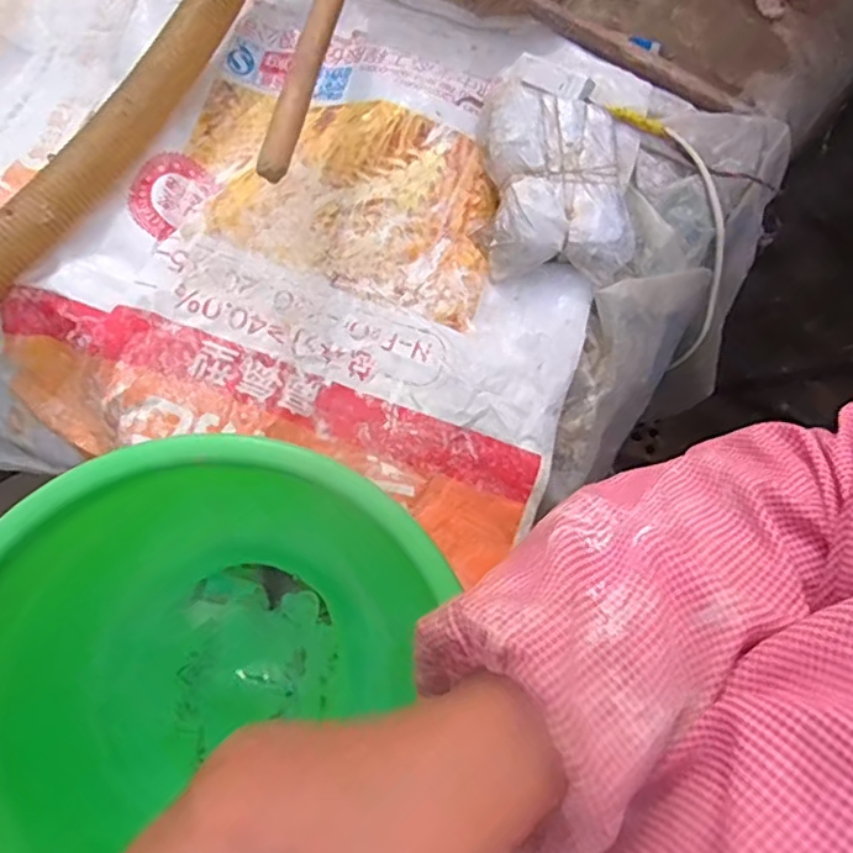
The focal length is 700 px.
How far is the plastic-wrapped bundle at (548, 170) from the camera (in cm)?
75.2
